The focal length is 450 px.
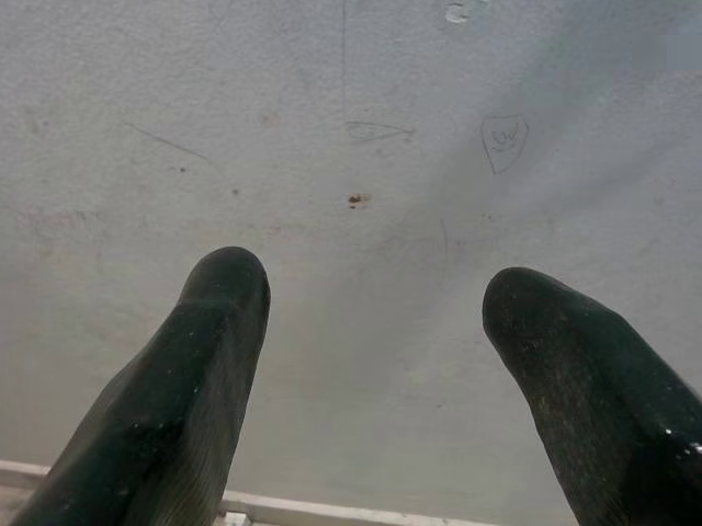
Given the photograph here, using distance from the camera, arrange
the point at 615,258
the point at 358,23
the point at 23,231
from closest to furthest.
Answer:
the point at 358,23 → the point at 615,258 → the point at 23,231

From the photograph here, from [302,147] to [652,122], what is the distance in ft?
0.76

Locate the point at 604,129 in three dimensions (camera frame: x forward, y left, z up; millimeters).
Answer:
(291, -163, 88)

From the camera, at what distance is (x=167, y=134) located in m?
0.33

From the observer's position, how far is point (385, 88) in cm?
29.1

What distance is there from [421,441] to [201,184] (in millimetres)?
391

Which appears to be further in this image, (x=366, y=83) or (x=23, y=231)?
(x=23, y=231)

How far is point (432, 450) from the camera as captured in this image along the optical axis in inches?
21.62

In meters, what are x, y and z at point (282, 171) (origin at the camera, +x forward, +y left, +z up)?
(0.338, 0.056, 0.070)

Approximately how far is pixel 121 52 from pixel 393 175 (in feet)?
0.67

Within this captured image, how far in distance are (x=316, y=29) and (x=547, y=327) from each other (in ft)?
0.84

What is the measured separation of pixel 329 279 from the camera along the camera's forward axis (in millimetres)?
399

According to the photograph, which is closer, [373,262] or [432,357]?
[373,262]

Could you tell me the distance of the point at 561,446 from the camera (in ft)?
0.25

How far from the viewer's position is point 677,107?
10.93 inches

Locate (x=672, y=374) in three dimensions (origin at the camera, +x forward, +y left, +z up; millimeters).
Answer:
(64, -46, -16)

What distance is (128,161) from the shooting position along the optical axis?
1.148ft

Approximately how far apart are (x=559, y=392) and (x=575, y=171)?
277mm

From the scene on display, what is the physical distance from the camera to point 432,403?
491 millimetres

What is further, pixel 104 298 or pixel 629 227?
pixel 104 298

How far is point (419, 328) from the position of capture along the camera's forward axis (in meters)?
0.42

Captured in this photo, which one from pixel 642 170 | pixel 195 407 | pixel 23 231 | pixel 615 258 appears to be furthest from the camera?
pixel 23 231

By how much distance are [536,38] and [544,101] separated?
0.128ft
